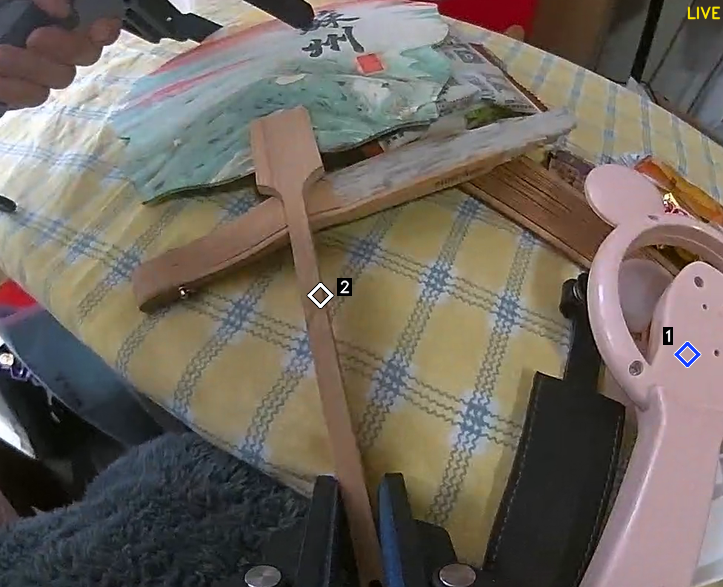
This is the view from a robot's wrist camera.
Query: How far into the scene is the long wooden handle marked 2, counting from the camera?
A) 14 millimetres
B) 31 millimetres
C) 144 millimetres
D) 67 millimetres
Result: C
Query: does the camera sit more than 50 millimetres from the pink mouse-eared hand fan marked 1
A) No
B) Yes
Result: B
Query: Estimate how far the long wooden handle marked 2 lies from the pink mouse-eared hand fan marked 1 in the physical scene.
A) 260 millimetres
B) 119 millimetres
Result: B
